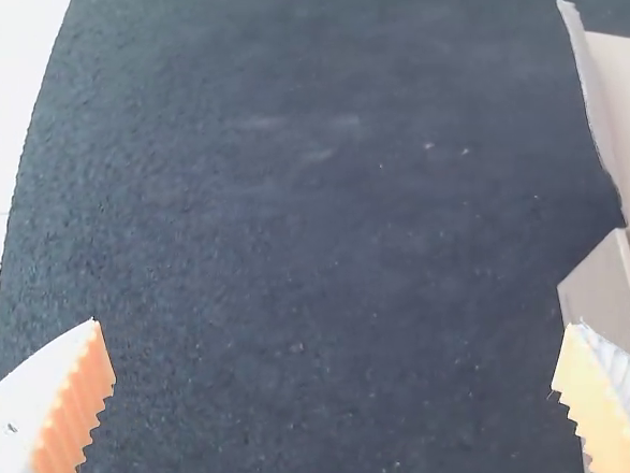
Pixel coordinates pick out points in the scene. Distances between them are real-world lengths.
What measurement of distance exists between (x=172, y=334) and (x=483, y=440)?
0.187 meters

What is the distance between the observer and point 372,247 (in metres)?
0.352

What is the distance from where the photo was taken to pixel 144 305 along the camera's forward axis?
0.335 meters

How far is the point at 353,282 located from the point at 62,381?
0.250 metres

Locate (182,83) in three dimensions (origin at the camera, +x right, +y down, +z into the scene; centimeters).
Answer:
(-9.5, -10.9, 40.2)

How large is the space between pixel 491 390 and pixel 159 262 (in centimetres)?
20.9

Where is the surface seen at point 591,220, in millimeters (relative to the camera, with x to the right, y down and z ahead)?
(187, -11, 363)

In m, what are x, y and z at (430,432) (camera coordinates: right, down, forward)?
(0.063, 0.108, 0.308)

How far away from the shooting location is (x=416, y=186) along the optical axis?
1.214ft

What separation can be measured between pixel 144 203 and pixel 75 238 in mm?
51

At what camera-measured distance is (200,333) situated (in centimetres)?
32.9

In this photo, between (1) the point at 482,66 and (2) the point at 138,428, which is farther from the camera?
(1) the point at 482,66

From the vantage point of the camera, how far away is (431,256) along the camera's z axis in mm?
351

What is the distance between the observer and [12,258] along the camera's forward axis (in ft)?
1.132

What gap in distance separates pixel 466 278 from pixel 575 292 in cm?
6.9

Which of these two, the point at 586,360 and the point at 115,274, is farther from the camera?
the point at 115,274

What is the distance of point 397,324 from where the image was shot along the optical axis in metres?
0.334

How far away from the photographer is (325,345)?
1.077 ft

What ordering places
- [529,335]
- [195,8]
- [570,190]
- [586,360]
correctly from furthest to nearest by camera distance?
[195,8] → [570,190] → [529,335] → [586,360]

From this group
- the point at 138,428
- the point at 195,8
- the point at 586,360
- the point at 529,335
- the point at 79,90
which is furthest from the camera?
the point at 195,8

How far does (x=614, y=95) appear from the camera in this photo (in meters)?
0.285

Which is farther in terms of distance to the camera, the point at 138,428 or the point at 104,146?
the point at 104,146

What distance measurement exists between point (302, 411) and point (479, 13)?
13.31 inches
